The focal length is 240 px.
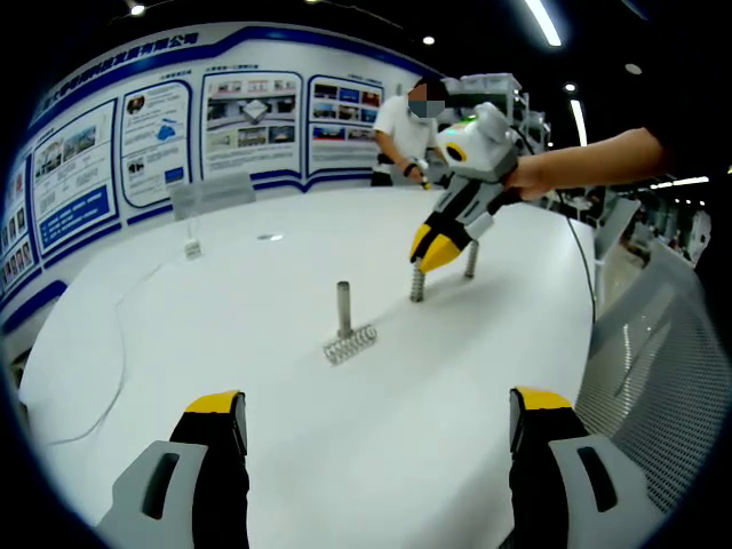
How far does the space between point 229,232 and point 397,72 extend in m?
3.00

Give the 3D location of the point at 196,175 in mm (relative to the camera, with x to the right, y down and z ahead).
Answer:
(-1469, -869, 1468)

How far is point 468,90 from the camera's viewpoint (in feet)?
5.70

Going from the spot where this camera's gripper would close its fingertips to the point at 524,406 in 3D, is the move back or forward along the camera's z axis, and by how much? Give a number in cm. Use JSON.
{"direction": "back", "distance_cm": 4.0}

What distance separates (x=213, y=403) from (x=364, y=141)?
2787 mm

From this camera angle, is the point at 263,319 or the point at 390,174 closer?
the point at 263,319

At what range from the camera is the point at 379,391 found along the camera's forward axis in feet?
0.58

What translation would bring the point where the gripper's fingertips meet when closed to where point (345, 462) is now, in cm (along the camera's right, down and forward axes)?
(-2.1, 5.9, 0.8)

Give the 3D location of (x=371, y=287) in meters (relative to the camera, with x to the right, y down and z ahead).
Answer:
(-0.003, 0.010, 0.321)

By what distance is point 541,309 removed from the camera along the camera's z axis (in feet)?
0.91

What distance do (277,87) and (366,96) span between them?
1.02 metres

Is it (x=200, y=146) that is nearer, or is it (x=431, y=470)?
(x=431, y=470)

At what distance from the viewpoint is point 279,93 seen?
5.182ft

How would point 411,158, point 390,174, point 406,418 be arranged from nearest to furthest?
point 406,418
point 411,158
point 390,174

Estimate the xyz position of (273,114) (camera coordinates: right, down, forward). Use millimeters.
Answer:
(-891, -1479, 1660)

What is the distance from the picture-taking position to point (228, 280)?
325 millimetres

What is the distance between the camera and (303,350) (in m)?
0.21

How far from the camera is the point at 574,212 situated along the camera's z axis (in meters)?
3.31

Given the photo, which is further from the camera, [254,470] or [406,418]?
[406,418]

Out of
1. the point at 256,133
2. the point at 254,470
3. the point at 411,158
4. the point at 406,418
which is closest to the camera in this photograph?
the point at 254,470

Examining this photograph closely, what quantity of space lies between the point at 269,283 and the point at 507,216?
2.963ft

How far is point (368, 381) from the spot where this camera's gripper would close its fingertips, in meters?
0.08

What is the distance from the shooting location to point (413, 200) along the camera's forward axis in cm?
97.4

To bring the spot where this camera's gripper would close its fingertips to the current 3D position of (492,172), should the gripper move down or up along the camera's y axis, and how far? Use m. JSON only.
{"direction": "up", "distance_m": 0.169}

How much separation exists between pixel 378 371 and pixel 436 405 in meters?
0.06

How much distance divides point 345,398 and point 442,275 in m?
0.25

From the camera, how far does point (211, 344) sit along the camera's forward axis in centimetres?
20.5
